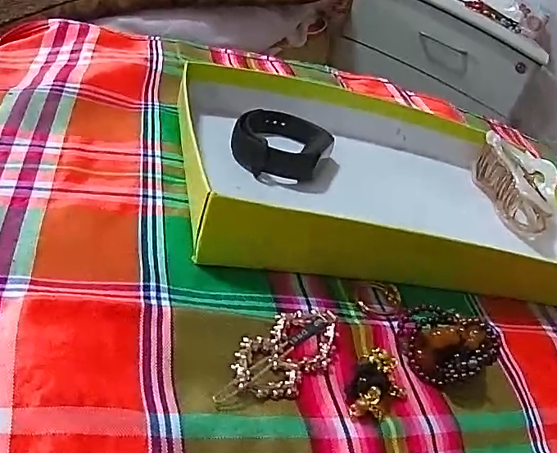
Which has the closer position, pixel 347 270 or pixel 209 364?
pixel 209 364

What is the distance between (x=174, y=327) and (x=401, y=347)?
0.093 meters

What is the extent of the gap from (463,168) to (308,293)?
0.746 ft

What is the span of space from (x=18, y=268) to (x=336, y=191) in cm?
16.9

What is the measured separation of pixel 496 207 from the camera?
0.336 meters

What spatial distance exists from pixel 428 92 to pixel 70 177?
2.930ft

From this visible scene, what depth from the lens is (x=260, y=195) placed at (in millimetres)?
249

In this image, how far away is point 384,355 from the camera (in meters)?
0.174

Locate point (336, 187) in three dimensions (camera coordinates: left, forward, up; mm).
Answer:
(-32, 279, 22)

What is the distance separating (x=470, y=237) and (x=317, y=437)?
0.183 m

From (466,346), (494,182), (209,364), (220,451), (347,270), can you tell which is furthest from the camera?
(494,182)

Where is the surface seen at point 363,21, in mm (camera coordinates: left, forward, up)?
(-175, 957, 421)

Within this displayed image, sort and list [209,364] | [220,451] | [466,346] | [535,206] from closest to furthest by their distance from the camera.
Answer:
[220,451] < [209,364] < [466,346] < [535,206]

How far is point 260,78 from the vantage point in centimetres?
31.0

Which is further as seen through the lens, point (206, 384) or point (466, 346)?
point (466, 346)

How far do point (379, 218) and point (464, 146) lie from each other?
0.148m

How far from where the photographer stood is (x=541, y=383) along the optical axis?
21.1 centimetres

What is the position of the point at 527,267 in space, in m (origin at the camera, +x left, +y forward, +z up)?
(-0.128, 0.237, -0.015)

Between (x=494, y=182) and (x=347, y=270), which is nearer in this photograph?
(x=347, y=270)

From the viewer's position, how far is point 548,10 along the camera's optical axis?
1.080m

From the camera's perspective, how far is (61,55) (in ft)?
1.092

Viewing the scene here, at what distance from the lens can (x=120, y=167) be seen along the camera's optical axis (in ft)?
0.784

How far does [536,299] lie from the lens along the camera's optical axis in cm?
26.3
